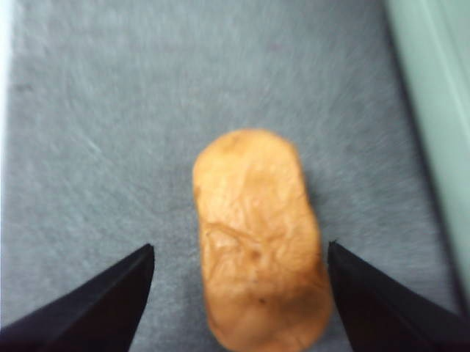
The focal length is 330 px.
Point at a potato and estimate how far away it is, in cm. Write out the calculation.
Pixel: (268, 295)
Opposite edges: (200, 250), (319, 233)
Span in pixels = sqrt((319 - 200)**2 + (250 - 233)**2) = 120 px
Real span ~ 4.5 cm
Depth = focal length * real span / span in pixels = 330 * 4.5 / 120 = 12.4 cm
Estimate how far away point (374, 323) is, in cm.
8.8
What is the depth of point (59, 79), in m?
0.179
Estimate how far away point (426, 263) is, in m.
0.171
